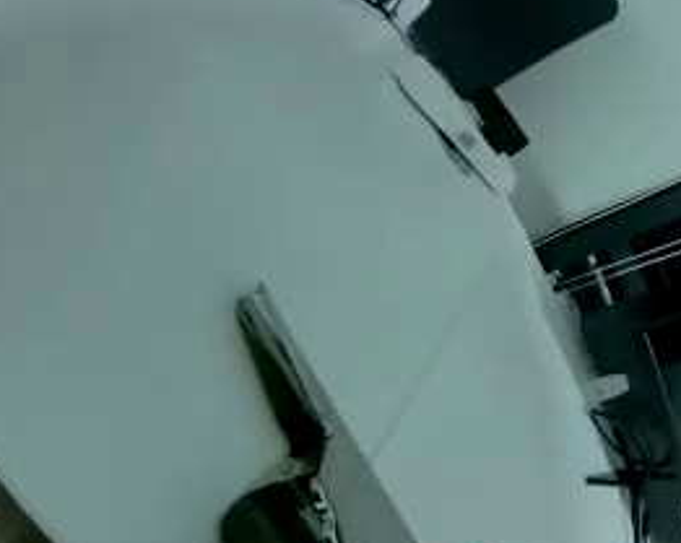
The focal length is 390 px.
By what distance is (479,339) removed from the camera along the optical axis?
0.970 feet

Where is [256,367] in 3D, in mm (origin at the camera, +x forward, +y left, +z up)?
(149, 33, -36)

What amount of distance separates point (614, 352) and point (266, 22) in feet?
1.930

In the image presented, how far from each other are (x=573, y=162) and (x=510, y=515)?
63.0 cm

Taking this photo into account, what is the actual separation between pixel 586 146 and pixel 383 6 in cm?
40.3

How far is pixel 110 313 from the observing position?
4.80 inches

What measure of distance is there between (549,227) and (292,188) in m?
0.641

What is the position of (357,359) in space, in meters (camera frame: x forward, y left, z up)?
(0.189, -0.008, -0.043)

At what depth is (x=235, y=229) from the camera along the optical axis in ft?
0.572

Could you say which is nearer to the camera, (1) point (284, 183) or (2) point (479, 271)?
(1) point (284, 183)

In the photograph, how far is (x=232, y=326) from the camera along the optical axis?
0.496 ft

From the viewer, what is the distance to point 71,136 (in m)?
0.139

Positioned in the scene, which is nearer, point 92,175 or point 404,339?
point 92,175

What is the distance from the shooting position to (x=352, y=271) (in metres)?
0.217

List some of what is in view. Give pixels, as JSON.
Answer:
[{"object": "clip", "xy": [321, 450]}]

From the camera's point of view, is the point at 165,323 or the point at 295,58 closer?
the point at 165,323

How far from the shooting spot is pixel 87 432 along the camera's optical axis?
10.0 cm

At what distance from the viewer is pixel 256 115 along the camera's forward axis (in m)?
0.221
